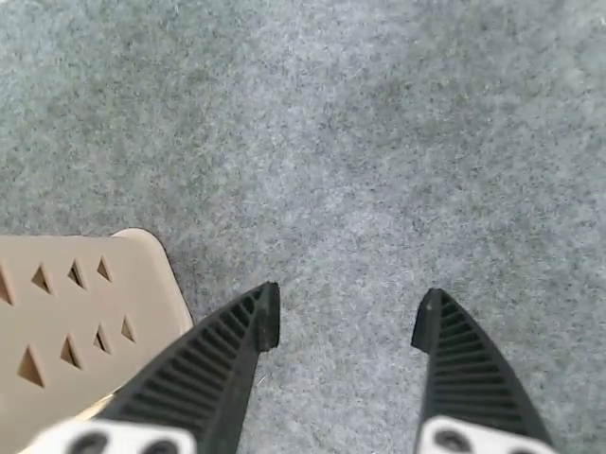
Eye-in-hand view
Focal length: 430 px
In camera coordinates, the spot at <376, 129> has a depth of 20.0 cm.
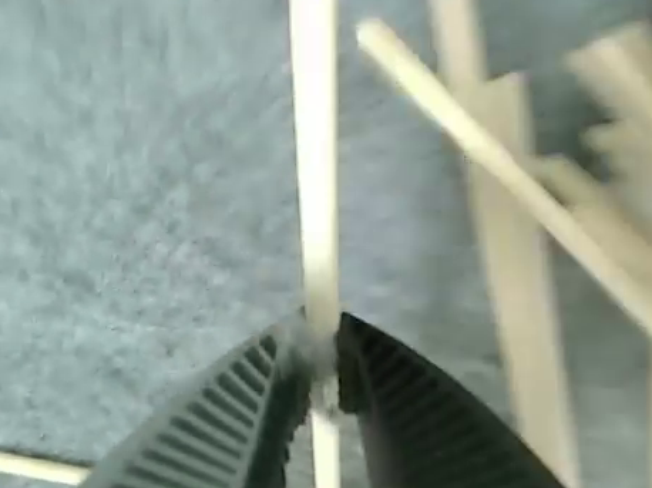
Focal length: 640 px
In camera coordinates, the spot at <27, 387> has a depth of 20.9 cm.
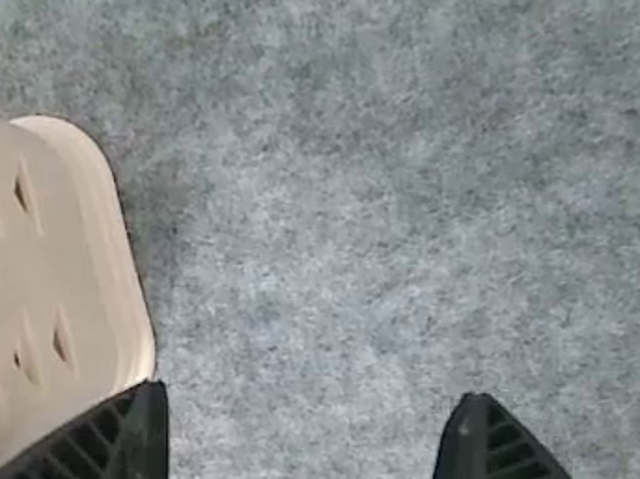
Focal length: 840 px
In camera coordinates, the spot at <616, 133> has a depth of 18.1 cm.
